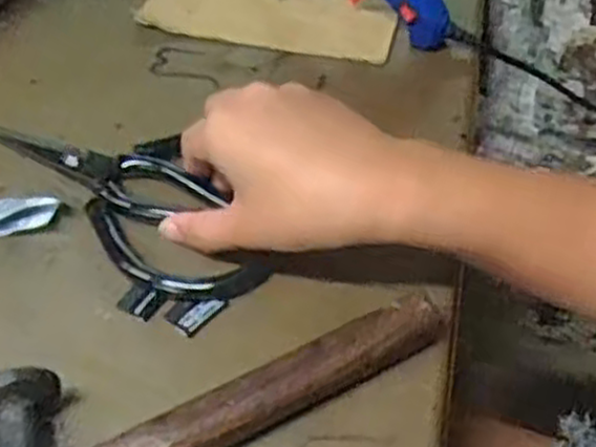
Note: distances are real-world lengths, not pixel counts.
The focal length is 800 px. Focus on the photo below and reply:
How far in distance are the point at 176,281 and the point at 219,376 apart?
49 mm

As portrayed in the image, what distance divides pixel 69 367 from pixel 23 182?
117 mm

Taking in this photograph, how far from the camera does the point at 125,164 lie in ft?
1.388

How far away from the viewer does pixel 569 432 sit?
0.517m

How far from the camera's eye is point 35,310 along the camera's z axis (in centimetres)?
38.3

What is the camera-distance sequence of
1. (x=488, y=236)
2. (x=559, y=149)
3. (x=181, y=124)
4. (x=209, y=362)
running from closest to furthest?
(x=488, y=236) → (x=209, y=362) → (x=181, y=124) → (x=559, y=149)

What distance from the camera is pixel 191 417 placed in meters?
0.320

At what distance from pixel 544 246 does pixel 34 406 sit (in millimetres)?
213

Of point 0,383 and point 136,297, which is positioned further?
point 136,297

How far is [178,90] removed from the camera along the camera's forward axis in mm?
470

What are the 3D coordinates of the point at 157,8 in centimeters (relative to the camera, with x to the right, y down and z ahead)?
(-8.8, -13.6, 50.8)

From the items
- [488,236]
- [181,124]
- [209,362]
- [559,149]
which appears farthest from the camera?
[559,149]

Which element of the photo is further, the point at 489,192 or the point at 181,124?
the point at 181,124

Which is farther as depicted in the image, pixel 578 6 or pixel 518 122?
pixel 518 122

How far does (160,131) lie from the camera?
446 mm

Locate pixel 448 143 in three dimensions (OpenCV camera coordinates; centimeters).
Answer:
(8.5, -4.5, 44.3)

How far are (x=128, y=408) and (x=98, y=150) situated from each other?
0.489 ft

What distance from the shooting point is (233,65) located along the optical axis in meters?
0.485

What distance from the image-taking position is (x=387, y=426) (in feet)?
1.092

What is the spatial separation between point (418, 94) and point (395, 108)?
0.019 meters

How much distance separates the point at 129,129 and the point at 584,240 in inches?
10.02

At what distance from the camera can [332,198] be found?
325 mm

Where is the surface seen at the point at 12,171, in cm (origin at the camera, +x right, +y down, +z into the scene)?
(-15.0, -2.8, 43.6)
